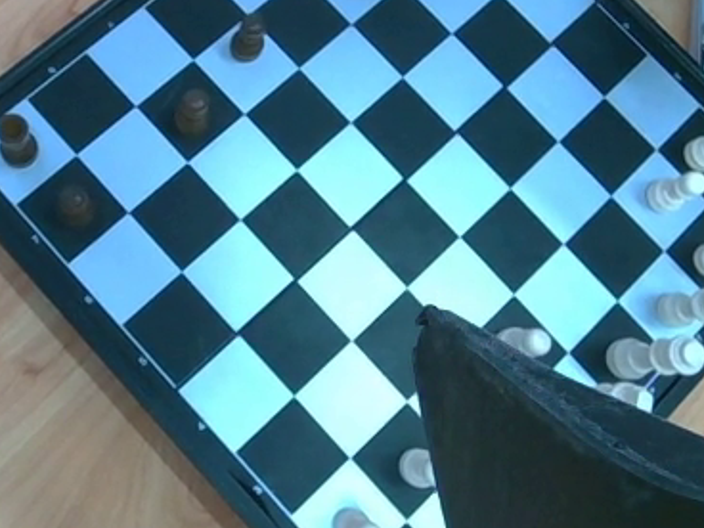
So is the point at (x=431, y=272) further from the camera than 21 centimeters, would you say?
Yes
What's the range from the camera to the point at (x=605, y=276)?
41.4 centimeters, roughly.
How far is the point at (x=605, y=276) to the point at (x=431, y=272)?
Around 8.4 centimeters.
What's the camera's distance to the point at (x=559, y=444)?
That's 10.1 centimeters.
